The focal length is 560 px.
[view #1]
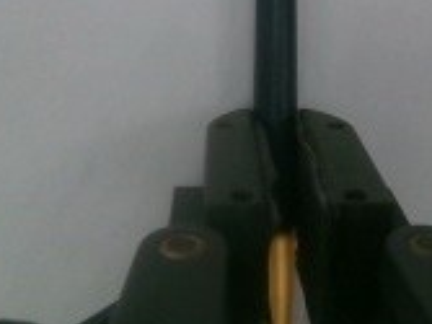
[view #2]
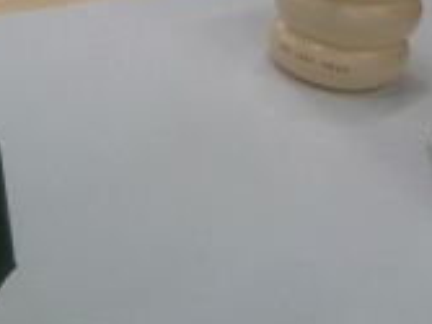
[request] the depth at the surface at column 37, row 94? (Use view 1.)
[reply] The surface at column 37, row 94 lies at roughly 10.9 cm from the camera.
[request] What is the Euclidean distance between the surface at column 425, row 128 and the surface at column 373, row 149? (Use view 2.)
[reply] As the crow flies, the surface at column 425, row 128 to the surface at column 373, row 149 is 5.1 cm.
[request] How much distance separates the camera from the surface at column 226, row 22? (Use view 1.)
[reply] The distance from the camera to the surface at column 226, row 22 comes out to 11.0 cm.
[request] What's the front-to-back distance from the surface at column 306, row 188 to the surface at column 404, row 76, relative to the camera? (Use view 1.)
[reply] From the viewpoint, the surface at column 404, row 76 is farther than the surface at column 306, row 188 by approximately 2.9 cm.
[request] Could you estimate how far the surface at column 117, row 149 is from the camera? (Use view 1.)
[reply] The surface at column 117, row 149 sits 11.2 cm from the camera.
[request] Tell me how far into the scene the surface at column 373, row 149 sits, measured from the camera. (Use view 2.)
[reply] Measured from the camera, the surface at column 373, row 149 is 32.7 cm away.
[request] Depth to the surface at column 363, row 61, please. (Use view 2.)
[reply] The z-distance from the camera to the surface at column 363, row 61 is 36.6 cm.
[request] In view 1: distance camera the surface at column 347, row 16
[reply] Seen from the camera, the surface at column 347, row 16 lies at a depth of 11.2 cm.
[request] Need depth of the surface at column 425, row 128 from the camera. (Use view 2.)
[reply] Looking through the camera, the surface at column 425, row 128 is about 35.5 cm away.
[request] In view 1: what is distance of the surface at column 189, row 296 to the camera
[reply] The camera sees the surface at column 189, row 296 at a depth of 6.2 cm.
